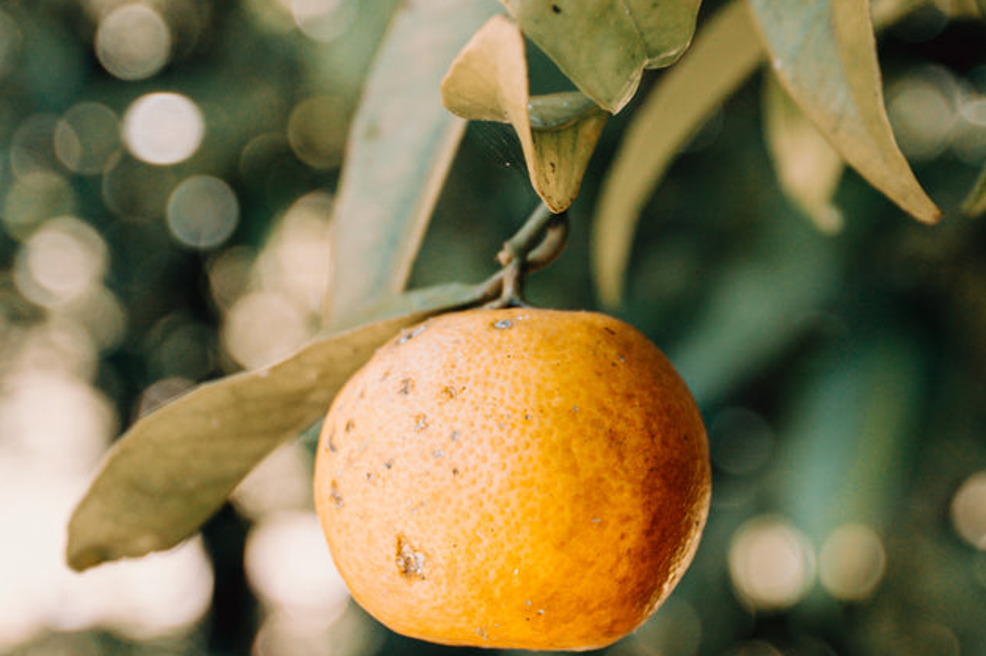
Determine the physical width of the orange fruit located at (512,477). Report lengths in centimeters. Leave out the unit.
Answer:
6.5
